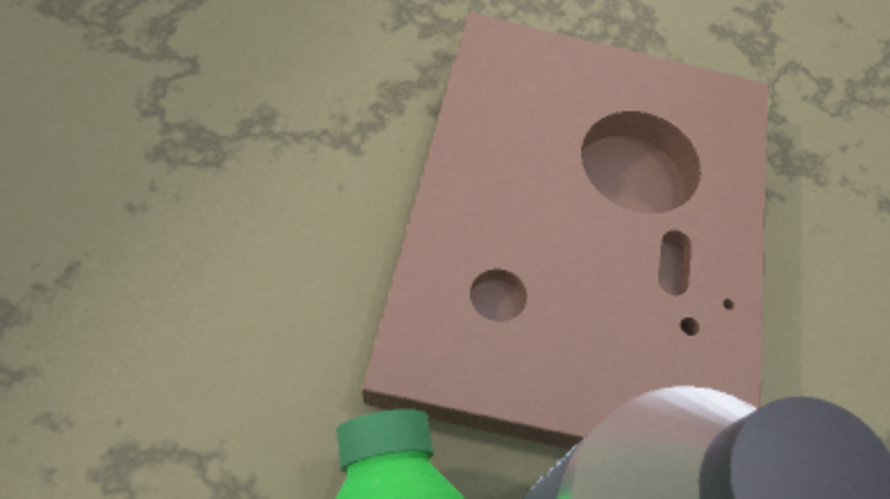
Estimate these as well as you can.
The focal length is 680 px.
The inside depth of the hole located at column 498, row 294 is 10 millimetres.
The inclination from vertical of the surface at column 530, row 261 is 90°.
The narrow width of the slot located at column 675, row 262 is 13 millimetres.
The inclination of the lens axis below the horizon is 61°.
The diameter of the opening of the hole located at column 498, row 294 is 22 millimetres.
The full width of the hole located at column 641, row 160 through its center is 54 millimetres.
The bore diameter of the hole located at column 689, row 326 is 8 millimetres.
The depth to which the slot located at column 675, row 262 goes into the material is 10 millimetres.
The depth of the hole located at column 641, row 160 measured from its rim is 18 millimetres.
